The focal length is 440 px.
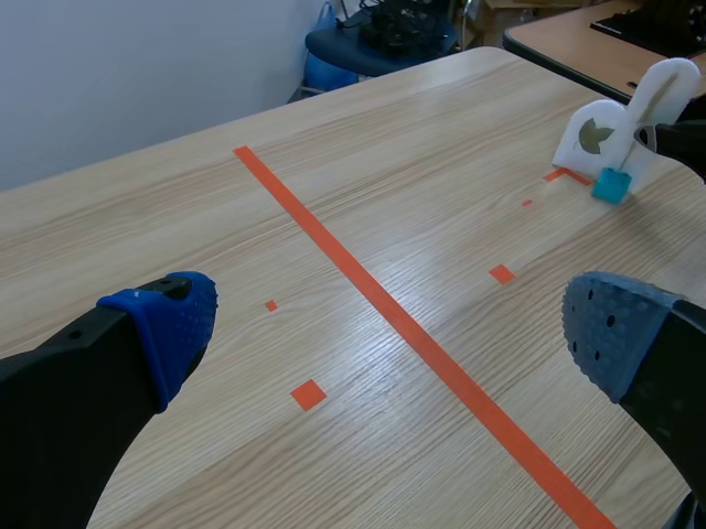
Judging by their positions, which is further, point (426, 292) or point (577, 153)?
point (577, 153)

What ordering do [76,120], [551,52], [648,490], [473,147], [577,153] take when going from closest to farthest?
[648,490] → [577,153] → [473,147] → [551,52] → [76,120]

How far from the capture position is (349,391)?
0.327 m

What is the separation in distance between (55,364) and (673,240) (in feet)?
1.797

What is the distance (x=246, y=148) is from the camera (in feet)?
1.748

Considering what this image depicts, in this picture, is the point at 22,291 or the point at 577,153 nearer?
the point at 22,291

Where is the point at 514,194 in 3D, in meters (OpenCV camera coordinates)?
(0.180, -0.090, 0.495)

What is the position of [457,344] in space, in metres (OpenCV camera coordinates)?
(0.083, 0.059, 0.358)

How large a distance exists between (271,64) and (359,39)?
345 mm

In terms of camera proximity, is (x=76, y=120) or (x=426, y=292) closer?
(x=426, y=292)

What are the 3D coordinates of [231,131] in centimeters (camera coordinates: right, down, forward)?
(-16.2, -18.2, 55.6)

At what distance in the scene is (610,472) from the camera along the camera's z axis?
11.63 inches

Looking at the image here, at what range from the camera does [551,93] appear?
0.668 meters

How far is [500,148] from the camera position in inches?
21.95

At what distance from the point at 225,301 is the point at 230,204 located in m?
0.131

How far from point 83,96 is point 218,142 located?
0.528 metres

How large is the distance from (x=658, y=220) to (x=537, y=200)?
0.433ft

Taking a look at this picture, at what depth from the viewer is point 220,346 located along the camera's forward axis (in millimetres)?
347

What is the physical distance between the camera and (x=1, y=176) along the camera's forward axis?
2.530 feet

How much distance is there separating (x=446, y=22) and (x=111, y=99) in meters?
1.253

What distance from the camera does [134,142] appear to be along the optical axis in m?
1.036

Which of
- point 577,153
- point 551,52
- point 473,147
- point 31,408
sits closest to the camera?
point 31,408

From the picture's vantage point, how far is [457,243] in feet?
1.438
